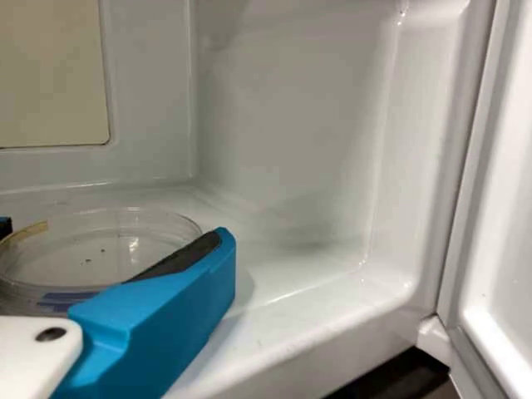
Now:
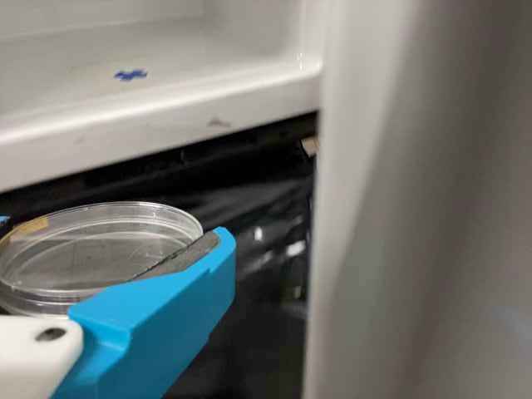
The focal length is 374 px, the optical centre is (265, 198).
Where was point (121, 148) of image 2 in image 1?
out of view
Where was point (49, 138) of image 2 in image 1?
out of view
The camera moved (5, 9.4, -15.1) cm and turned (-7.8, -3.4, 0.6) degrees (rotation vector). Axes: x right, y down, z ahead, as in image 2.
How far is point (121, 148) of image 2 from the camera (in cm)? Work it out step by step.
Match in image 1: out of view, so can't triangulate
Depth ≈ 25.7 cm
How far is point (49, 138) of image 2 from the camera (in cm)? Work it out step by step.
Match in image 1: out of view, so can't triangulate
Depth ≈ 23.6 cm
